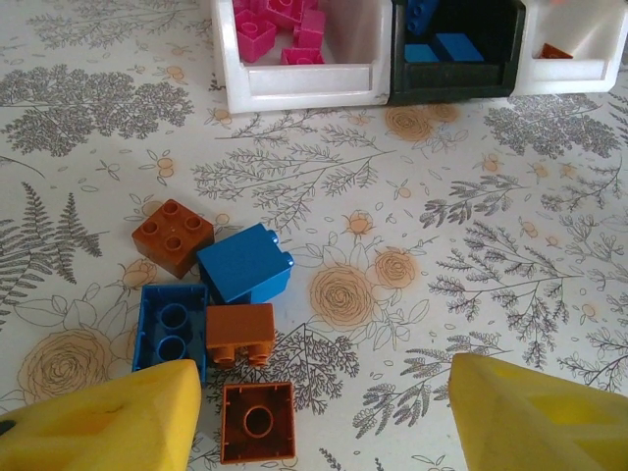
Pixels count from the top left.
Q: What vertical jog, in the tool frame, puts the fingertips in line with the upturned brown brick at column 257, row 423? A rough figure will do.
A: down 78 mm
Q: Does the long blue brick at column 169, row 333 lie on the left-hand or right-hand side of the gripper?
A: left
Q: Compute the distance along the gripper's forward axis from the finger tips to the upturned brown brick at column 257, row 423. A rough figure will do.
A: 47 mm
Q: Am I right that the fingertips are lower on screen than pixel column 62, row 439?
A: nope
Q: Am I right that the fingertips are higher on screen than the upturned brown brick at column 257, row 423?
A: yep
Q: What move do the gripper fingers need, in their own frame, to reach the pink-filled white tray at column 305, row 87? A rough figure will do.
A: left 11 mm / up 49 mm / forward 217 mm
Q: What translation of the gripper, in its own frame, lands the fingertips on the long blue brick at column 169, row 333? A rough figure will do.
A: left 74 mm / down 51 mm / forward 76 mm
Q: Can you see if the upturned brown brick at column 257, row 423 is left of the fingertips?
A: yep
